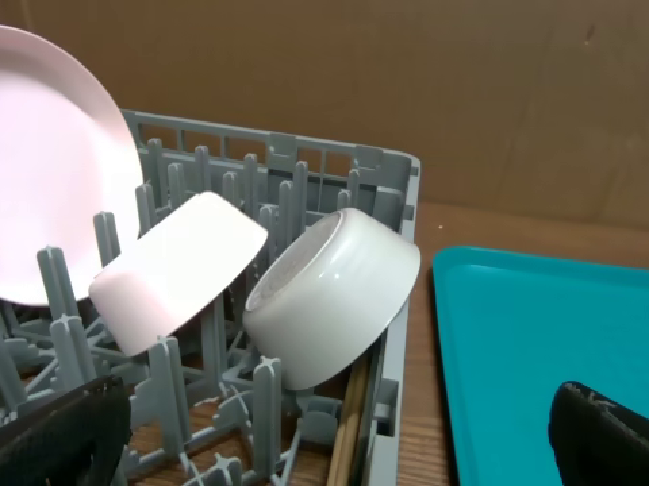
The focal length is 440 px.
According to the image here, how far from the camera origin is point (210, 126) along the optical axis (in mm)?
490

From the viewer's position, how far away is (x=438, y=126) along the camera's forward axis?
56.1 centimetres

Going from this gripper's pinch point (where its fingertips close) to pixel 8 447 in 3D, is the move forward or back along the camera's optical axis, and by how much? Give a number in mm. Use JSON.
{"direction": "back", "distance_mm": 30}

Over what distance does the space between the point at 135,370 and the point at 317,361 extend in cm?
14.2

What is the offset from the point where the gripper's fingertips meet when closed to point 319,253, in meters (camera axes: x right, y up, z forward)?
(-0.005, 0.029, 0.135)

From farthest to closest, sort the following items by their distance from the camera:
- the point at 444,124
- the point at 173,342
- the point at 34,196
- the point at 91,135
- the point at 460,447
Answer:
the point at 444,124 → the point at 91,135 → the point at 34,196 → the point at 460,447 → the point at 173,342

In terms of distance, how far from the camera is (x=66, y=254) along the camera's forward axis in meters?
0.321

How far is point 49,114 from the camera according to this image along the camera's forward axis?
1.089 feet

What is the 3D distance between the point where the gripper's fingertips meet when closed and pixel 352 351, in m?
0.125

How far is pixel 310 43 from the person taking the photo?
1.755ft

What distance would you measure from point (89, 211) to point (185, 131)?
0.630 feet

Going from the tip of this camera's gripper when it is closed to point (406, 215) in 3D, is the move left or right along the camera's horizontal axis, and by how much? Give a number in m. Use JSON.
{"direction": "right", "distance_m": 0.060}

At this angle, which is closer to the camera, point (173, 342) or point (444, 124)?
point (173, 342)

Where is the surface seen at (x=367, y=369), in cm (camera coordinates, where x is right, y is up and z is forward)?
(2.3, -6.8, 23.4)

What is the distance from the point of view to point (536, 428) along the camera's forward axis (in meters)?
0.290

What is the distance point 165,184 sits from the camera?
497mm

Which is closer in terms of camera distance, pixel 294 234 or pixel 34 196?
pixel 34 196

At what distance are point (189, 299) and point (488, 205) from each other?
48.3 centimetres

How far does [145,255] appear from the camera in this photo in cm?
24.8

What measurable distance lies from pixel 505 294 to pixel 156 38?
516 millimetres

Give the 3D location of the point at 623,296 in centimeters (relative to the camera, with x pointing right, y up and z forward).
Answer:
(30.8, -5.5, 43.6)

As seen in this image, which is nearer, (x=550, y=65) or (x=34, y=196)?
(x=34, y=196)

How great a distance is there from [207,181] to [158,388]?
1.007ft

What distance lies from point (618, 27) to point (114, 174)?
0.551 meters

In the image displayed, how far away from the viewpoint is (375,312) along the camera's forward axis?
0.221 metres

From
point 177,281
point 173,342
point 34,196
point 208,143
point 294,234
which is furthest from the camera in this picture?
point 208,143

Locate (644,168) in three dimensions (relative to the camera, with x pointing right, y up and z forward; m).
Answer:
(0.419, 0.098, 0.554)
